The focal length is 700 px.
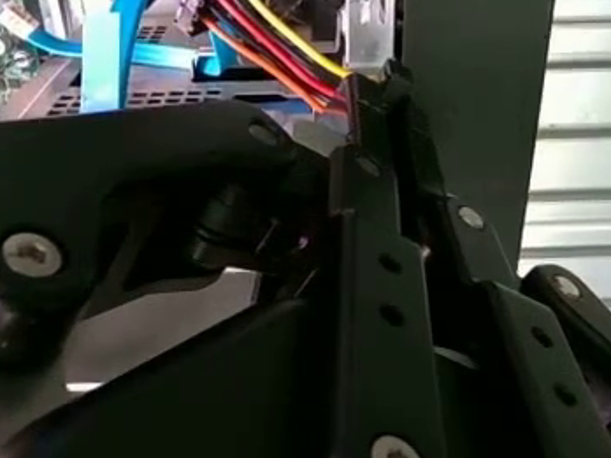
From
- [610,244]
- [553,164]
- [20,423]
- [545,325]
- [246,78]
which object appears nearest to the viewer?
[20,423]

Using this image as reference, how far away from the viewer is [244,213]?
11.2 cm

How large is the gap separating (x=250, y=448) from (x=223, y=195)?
4.8cm

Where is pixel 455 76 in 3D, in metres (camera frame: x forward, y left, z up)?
(0.169, -0.037, 0.038)

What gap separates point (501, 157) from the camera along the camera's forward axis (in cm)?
18.2

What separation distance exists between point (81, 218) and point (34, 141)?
14 mm

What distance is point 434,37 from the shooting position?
0.16 meters

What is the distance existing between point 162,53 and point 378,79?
0.12 m

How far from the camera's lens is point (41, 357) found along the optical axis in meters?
0.07

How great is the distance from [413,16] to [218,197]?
8.0 centimetres

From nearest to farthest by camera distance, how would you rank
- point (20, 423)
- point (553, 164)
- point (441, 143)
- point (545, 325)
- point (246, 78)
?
point (20, 423)
point (545, 325)
point (441, 143)
point (246, 78)
point (553, 164)

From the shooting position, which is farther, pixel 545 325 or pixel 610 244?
pixel 610 244

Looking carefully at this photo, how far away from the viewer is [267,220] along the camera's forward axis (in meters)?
0.12

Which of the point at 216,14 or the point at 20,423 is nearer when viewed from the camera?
the point at 20,423

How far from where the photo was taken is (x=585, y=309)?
0.385 ft

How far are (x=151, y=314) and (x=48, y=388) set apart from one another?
0.104 feet

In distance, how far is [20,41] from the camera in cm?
32.1

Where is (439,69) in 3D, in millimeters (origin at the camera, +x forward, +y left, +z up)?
(168, -33, 39)

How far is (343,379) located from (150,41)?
23.8 cm

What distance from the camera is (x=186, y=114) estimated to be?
0.354ft

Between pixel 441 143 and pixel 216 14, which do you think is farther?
pixel 441 143

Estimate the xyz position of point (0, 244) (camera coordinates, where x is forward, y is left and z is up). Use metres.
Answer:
(0.071, 0.031, -0.002)

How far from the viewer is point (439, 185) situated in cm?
13.5
